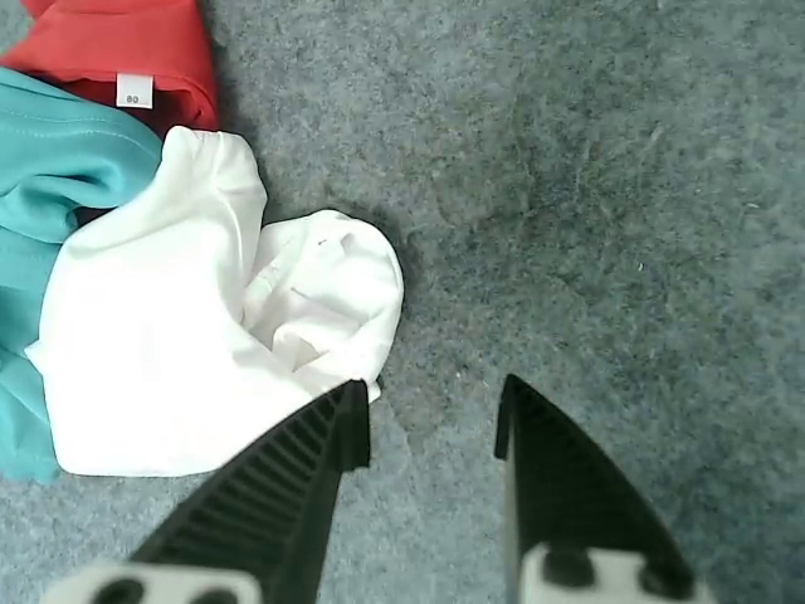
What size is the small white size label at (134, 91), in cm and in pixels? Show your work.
Real size ≈ 1.4 cm
Opposite edges: (115, 90), (152, 92)
Apparent size = √((152 - 115)² + (92 - 90)²) = 37 px
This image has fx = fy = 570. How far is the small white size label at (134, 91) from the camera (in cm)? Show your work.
Distance = focal length × real size / apparent size = 570 × 1.4 / 37 = 21.6 cm
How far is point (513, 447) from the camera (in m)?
0.11
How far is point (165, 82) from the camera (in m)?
0.23
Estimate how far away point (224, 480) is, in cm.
9.9
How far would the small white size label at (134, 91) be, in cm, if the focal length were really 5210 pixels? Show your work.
Distance = focal length × real size / apparent size = 5210 × 1.4 / 37 = 197.1 cm
